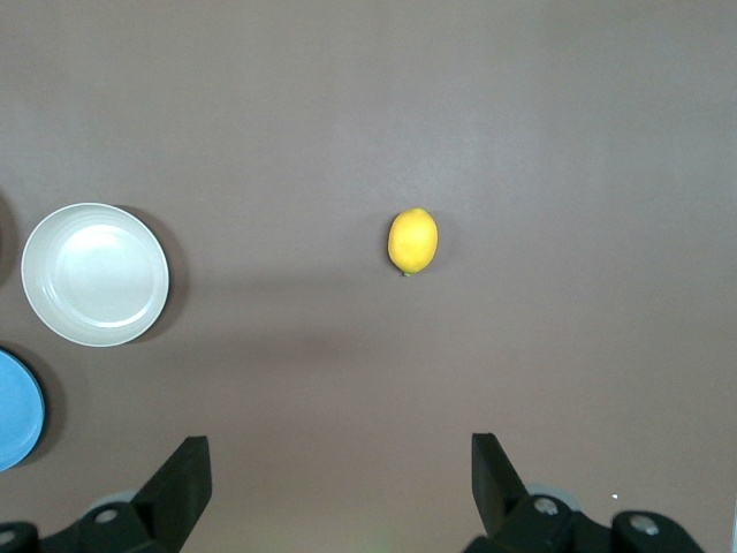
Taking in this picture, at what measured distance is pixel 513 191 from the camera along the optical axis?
0.622m

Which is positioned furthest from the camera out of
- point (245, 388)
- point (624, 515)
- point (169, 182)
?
point (245, 388)

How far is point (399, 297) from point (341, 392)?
0.540 feet

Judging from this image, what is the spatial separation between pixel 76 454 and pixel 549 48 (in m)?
0.898

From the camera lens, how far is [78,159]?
1.988 feet

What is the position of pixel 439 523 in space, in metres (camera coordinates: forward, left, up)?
(0.692, -0.107, -0.384)

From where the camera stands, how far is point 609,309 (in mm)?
648

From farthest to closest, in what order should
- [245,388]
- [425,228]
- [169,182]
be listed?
[245,388], [169,182], [425,228]

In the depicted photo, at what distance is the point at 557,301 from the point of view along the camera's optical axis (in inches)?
25.40

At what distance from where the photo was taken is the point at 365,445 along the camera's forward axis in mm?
672

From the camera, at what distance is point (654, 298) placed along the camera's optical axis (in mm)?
647

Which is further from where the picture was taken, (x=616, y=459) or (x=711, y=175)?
(x=616, y=459)

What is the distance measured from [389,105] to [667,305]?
0.496 meters

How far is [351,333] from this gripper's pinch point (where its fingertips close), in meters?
0.484

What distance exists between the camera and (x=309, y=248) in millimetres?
629

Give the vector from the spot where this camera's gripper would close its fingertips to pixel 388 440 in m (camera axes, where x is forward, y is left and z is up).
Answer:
(0.507, -0.038, -0.185)

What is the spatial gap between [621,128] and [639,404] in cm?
40.9

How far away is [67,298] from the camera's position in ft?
2.035

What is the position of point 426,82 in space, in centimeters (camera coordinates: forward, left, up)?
(59.9, -7.5, 26.5)

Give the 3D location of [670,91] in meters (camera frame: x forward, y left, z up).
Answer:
(0.606, -0.412, 0.256)

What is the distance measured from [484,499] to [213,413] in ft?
1.990

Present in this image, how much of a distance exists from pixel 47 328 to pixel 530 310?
699mm

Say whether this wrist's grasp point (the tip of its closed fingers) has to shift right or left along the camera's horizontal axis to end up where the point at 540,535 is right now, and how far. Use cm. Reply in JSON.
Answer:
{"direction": "right", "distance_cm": 4.7}

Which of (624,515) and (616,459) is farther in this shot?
(616,459)

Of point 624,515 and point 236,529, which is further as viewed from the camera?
point 236,529

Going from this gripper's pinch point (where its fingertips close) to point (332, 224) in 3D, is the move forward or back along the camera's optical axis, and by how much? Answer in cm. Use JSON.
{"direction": "forward", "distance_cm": 46.1}

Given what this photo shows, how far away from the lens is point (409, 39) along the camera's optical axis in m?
0.591
